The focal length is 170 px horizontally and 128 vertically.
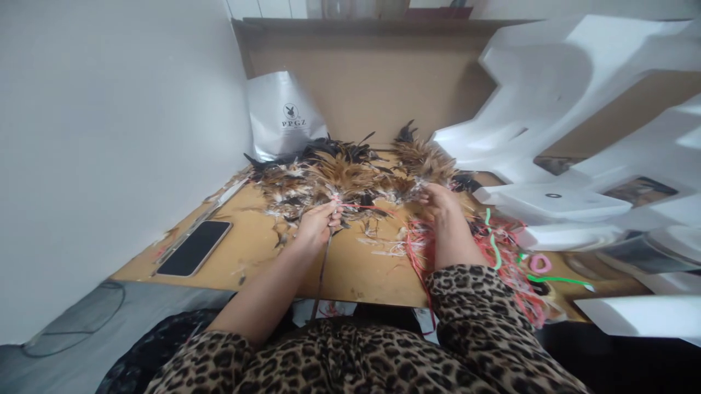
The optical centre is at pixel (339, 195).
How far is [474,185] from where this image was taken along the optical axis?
1.927ft

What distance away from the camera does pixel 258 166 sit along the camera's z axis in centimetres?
62.1

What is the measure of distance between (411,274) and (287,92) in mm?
691

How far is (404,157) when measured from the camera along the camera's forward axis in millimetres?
674

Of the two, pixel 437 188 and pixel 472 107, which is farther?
pixel 472 107

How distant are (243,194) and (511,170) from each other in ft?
3.019

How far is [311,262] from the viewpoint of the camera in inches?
11.47

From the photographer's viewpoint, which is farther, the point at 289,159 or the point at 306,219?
the point at 289,159

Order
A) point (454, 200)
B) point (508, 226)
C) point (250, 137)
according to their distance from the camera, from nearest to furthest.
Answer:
1. point (454, 200)
2. point (508, 226)
3. point (250, 137)

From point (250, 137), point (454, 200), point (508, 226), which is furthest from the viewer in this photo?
point (250, 137)

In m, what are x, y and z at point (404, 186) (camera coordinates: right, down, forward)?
(0.196, -0.035, 0.524)

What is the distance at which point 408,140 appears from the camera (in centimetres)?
75.2

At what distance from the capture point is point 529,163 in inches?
22.74

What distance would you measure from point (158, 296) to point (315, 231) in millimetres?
1196

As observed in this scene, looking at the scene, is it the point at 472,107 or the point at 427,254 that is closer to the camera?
the point at 427,254

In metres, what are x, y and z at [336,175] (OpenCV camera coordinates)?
(-0.006, -0.051, 0.334)

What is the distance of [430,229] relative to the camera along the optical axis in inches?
17.01

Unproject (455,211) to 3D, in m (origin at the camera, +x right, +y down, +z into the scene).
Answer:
(0.236, 0.044, 0.352)

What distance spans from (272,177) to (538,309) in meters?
0.706

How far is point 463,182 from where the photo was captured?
59.8 cm

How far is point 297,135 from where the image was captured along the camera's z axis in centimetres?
59.8

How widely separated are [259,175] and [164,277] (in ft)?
1.408

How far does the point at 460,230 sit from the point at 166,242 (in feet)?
2.134
